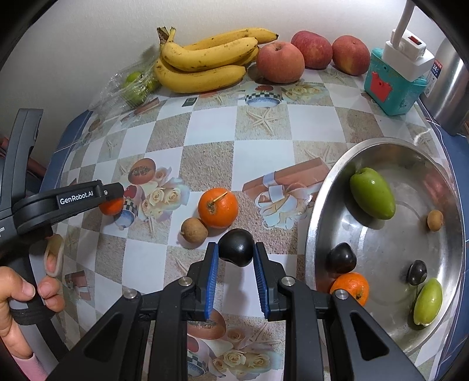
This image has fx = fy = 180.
Q: Which one is farther, camera-wise: the small brown fruit or the steel bowl?
a: the small brown fruit b: the steel bowl
A: a
Q: Let me check the distance from the small brown fruit at pixel (193, 230) to the steel bowl at pixel (328, 205).
a: 0.260 meters b: 0.119 meters
A: b
Q: Planning a pinch grasp on the small brown fruit: how wide is it?
a: 0.027 meters b: 0.049 meters
A: a
Q: What depth does the camera see the stem at?
a: 0.229 meters b: 0.349 meters c: 0.151 meters d: 0.099 meters
A: c
